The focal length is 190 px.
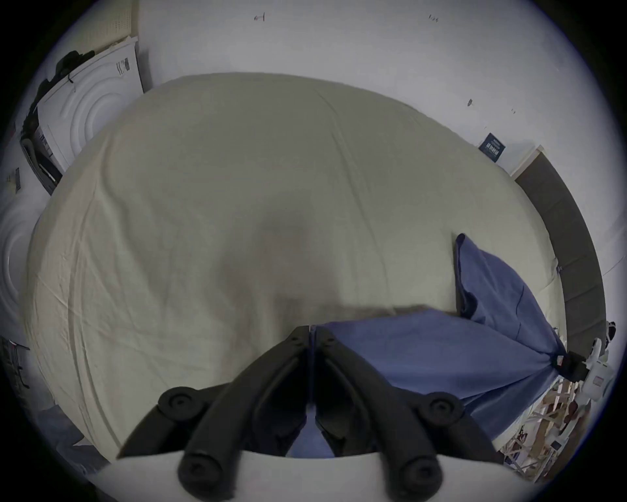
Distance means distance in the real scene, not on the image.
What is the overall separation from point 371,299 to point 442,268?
120 mm

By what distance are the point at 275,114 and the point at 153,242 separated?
12.26 inches

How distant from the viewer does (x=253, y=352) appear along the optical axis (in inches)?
5.43

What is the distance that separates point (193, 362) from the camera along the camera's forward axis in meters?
0.12

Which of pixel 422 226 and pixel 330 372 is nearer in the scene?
pixel 330 372

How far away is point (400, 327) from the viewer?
0.547ft

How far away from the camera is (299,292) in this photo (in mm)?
165

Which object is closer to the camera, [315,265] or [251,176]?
[315,265]

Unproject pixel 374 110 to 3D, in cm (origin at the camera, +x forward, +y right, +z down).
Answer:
(41.0, 17.1, -40.1)

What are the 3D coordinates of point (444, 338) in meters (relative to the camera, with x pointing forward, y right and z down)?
(0.168, 0.155, 0.103)

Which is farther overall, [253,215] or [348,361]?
[253,215]

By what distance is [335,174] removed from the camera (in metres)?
0.24

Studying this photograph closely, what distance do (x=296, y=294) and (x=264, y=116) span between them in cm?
33.0

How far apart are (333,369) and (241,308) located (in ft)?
0.35

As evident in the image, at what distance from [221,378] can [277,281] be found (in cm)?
10.4

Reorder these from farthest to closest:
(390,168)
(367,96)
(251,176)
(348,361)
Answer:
(367,96), (390,168), (251,176), (348,361)

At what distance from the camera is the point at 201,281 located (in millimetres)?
152

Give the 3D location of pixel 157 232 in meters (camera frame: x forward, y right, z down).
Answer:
(0.161, -0.178, -0.022)

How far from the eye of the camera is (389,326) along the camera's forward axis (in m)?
0.17

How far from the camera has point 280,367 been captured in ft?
0.23

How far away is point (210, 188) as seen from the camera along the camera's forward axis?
195 mm

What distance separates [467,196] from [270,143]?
40.8 centimetres

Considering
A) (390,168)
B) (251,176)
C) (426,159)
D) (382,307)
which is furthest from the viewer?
(426,159)
